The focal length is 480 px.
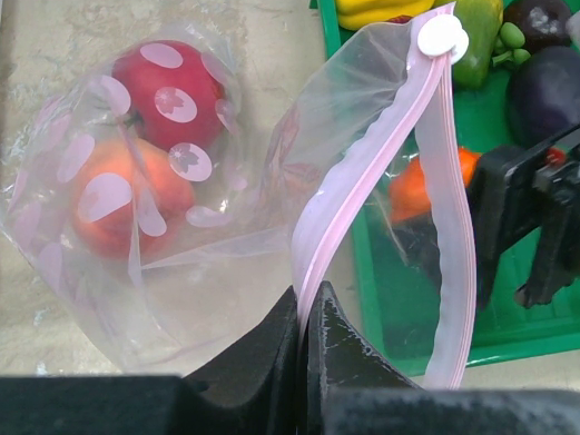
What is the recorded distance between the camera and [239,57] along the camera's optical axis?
410 millimetres

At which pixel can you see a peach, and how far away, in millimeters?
[119,195], 272 millimeters

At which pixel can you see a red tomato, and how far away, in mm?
(164,78), 300 mm

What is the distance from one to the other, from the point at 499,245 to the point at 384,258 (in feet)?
0.45

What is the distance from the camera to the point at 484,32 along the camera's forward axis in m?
0.38

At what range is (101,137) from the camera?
0.895ft

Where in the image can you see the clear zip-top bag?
[192,239]

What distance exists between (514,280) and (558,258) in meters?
0.17

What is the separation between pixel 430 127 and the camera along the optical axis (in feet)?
0.54

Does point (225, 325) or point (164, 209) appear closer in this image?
point (164, 209)

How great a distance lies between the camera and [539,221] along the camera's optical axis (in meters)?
0.23

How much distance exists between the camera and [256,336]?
9.8cm

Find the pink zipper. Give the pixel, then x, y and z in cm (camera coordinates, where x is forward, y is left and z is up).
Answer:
(364, 178), at (13.2, -2.1, 1.1)

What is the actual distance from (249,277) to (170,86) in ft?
0.46

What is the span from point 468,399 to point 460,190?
0.510ft

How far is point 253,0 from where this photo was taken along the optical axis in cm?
42.6

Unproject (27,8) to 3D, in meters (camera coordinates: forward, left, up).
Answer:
(0.402, 0.211, 0.169)

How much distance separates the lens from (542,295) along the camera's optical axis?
229 mm

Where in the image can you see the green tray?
(570, 323)

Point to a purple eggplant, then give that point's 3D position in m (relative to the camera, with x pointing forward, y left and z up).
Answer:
[553,89], at (0.354, -0.207, 0.101)

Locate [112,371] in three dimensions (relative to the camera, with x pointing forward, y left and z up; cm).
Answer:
(33.7, 11.9, -10.4)

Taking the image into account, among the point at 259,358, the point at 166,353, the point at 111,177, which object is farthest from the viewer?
the point at 166,353

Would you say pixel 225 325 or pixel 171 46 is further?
pixel 225 325
